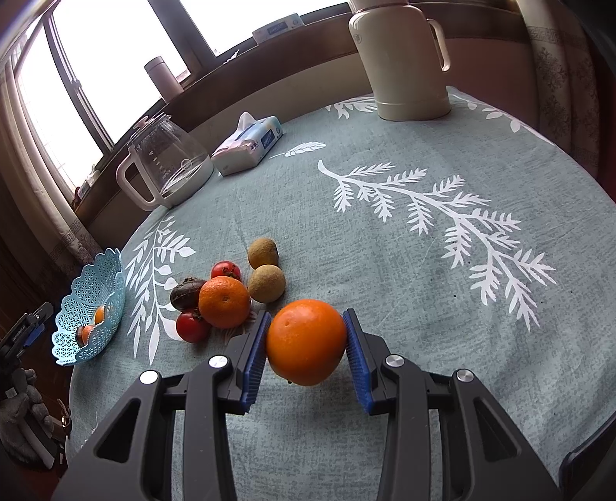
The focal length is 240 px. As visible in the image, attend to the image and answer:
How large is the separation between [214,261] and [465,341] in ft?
0.782

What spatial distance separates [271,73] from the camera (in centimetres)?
47.1

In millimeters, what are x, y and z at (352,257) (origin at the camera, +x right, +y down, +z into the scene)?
(32, 5, 170)

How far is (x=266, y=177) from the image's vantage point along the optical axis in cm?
31.5

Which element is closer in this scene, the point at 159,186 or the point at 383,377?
the point at 383,377

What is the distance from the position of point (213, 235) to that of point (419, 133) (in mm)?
290

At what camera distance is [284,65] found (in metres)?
0.456

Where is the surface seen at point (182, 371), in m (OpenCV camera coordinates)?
(-0.105, 0.100, 0.161)

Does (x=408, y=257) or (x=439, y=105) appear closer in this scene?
(x=408, y=257)

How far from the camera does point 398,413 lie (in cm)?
5.1

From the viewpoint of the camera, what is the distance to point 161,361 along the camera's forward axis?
177 millimetres

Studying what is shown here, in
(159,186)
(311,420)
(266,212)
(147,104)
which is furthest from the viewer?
(147,104)

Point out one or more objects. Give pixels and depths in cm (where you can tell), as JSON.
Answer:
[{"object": "dark fruit", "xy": [186, 294], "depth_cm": 17.3}, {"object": "basket", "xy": [91, 309]}]

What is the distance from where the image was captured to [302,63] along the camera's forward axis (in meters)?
0.454

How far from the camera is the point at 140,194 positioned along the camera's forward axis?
26.96 inches

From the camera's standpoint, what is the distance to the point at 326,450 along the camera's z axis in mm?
89

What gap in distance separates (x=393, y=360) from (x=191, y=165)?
50.6 cm

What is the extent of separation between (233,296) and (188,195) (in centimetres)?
38.8
